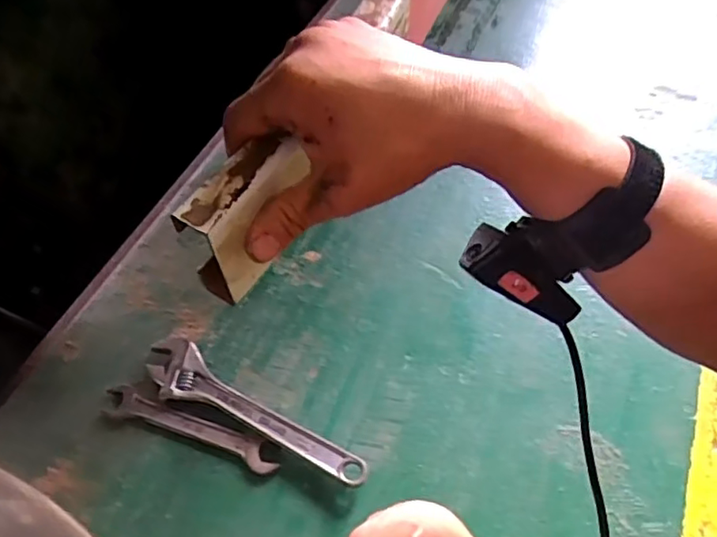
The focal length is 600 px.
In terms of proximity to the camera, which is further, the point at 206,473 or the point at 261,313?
the point at 261,313

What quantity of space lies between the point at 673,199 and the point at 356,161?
157mm

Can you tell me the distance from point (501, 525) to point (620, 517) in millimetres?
121

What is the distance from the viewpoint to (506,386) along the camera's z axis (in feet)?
2.28

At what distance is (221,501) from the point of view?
61.4cm

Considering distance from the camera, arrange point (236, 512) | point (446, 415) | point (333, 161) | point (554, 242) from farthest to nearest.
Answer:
point (446, 415) → point (236, 512) → point (554, 242) → point (333, 161)

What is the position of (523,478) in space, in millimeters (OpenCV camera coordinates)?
(172, 219, 624)

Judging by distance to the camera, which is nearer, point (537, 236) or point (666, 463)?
point (537, 236)

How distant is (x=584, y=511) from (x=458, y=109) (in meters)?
0.50

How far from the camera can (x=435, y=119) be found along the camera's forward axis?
273 millimetres

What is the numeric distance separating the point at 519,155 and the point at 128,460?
550mm

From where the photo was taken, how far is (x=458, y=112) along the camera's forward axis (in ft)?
0.90

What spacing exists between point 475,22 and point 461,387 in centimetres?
69.6

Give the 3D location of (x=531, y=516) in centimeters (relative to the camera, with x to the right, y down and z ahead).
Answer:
(17.6, 25.2, 60.7)

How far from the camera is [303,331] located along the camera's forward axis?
0.73 m

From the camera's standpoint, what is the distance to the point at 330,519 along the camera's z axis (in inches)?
23.81

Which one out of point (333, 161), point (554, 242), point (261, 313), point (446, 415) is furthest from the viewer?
point (261, 313)

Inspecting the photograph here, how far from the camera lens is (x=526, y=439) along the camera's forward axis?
2.139ft

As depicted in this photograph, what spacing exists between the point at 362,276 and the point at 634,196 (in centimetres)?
51.3

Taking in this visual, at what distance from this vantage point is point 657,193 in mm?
292

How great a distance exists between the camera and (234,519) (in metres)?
0.60

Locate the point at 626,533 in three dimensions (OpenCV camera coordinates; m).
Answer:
(0.268, 0.265, 0.598)

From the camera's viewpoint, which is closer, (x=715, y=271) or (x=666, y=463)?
(x=715, y=271)
